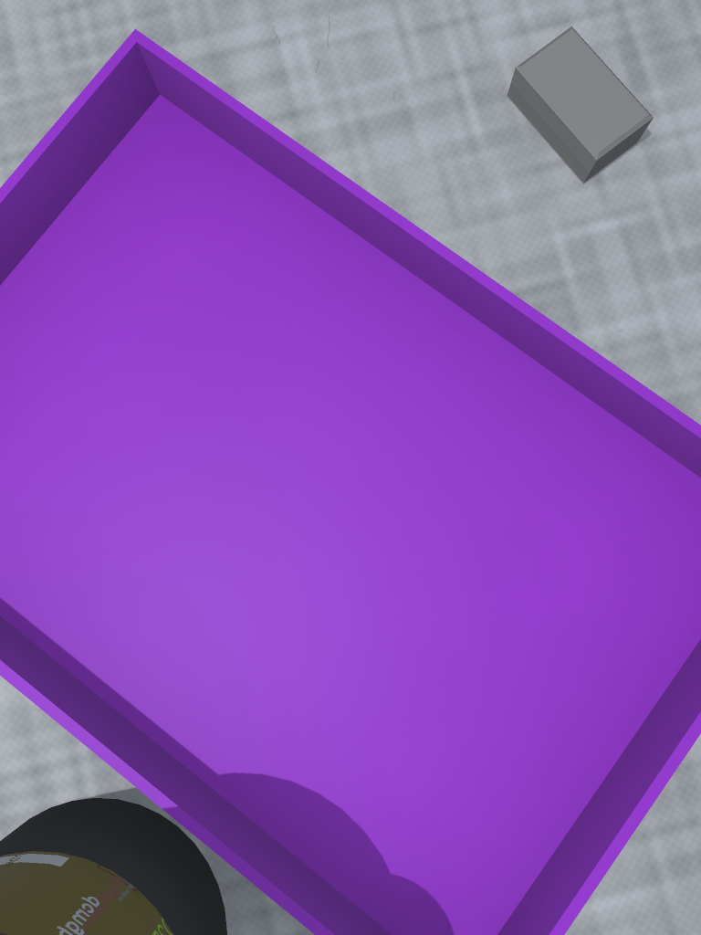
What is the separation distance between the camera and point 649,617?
214 millimetres

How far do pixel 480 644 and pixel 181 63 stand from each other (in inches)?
7.47

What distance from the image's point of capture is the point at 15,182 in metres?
0.210

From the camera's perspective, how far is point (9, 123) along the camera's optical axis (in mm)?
242

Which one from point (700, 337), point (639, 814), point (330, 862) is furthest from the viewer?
point (700, 337)

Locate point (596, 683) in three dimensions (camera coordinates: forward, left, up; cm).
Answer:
(21.2, -7.1, -6.2)

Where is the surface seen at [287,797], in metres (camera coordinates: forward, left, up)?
(0.210, 0.018, -0.094)

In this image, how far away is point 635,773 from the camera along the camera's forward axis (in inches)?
7.70

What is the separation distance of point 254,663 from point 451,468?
0.268 ft

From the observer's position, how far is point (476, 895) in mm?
206

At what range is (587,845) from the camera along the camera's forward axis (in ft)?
0.635

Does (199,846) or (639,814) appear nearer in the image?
(639,814)

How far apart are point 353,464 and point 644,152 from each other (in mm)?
137

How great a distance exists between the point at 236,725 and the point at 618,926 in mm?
121

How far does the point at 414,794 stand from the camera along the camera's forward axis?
0.687 ft

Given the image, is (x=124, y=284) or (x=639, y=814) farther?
(x=124, y=284)

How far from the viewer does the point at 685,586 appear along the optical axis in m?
0.215
